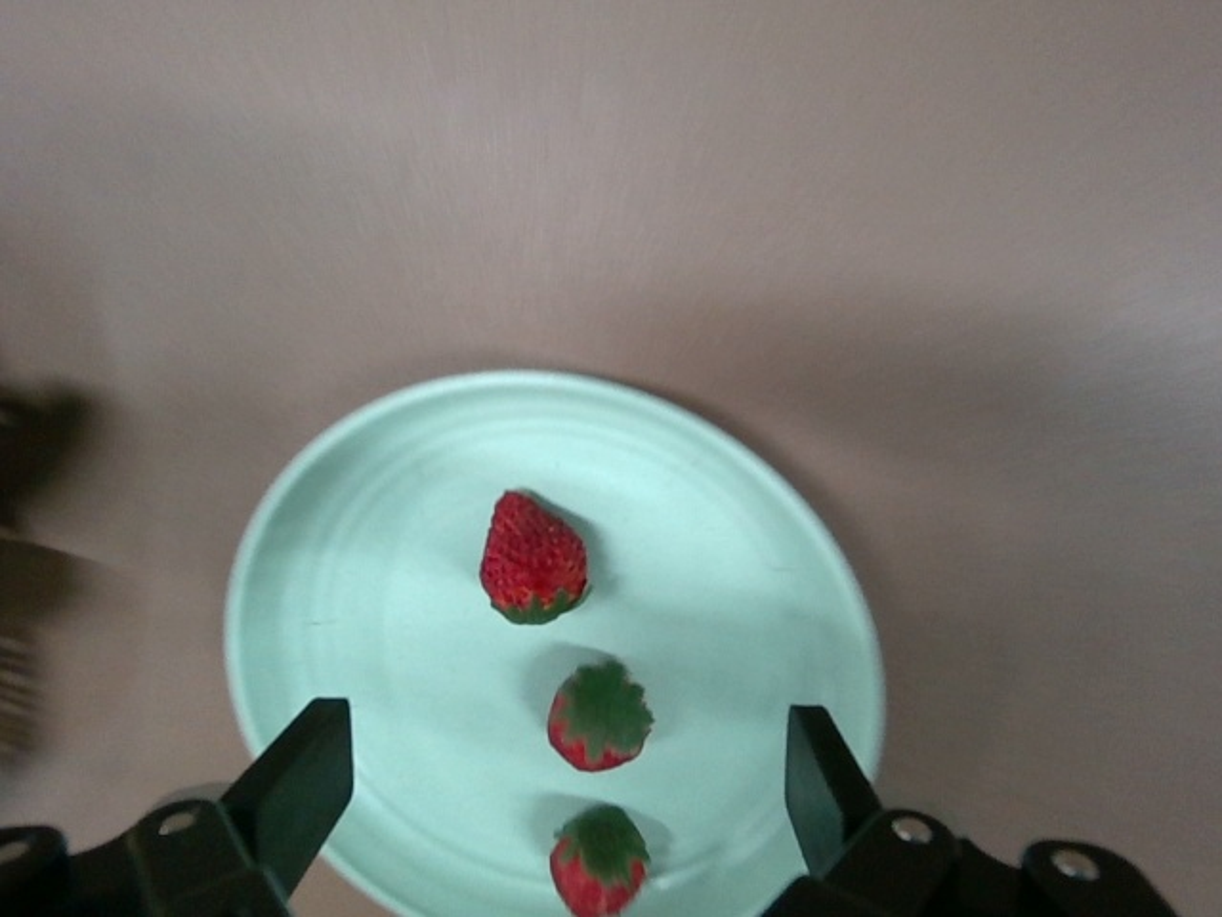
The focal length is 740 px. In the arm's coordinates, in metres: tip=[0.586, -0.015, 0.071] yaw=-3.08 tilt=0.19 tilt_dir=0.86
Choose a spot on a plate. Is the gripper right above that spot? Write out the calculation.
Plate: at (365, 575)
Spot straight below the gripper: (615, 610)
Error right in the picture ≈ -0.083 m
Error up in the picture ≈ 0.009 m
Picture right, in the arm's axes = (cos(yaw), sin(yaw)) = (cos(-3.08), sin(-3.08)) = (-0.998, -0.062)
Picture up, in the arm's axes = (-sin(yaw), cos(yaw)) = (0.062, -0.998)
Move = error right × picture right + error up × picture up = -0.083 × (-0.998, -0.062) + 0.009 × (0.062, -0.998) = (0.083, -0.004) m
Target = tip + move = (0.586, -0.015) + (0.083, -0.004) = (0.669, -0.019) m
Length of the move = √(0.083² + (-0.004)²) = 0.083 m
Lined up (within 0.02 m)? 0.083 ≥ 0.02, so no
